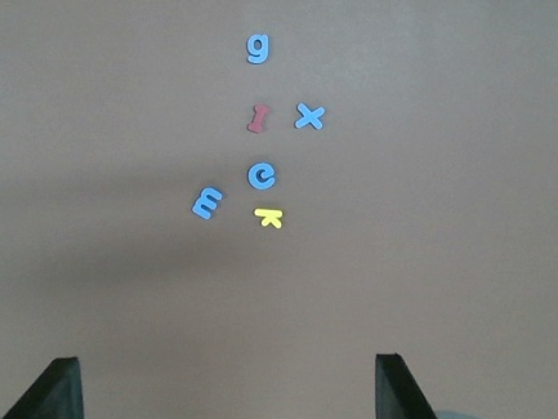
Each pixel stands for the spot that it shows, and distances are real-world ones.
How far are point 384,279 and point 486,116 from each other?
23.2cm

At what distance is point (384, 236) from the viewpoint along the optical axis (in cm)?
62.2

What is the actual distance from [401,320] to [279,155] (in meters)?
0.26

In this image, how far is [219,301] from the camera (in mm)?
631

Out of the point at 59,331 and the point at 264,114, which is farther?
the point at 59,331

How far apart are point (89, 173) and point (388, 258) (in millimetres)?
380

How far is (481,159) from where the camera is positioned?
23.90 inches

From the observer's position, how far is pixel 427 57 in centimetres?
57.9

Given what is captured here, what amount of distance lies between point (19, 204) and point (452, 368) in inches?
23.00

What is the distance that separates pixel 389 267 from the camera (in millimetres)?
631

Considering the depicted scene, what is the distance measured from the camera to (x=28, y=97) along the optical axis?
1.867ft

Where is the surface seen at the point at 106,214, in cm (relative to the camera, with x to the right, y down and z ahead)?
(-21.1, 0.6, 60.2)

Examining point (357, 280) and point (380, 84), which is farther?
point (357, 280)

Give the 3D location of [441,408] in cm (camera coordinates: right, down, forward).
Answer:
(21.3, 26.0, 67.4)

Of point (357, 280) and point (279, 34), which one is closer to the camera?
point (279, 34)

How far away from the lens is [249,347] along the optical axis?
2.118 ft

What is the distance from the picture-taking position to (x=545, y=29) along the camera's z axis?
57.7 centimetres

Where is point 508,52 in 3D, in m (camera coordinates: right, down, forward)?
(0.269, -0.185, 0.581)

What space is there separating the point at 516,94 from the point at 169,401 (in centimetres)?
57.7

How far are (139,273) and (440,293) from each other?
377 mm

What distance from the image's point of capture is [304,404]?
665 mm
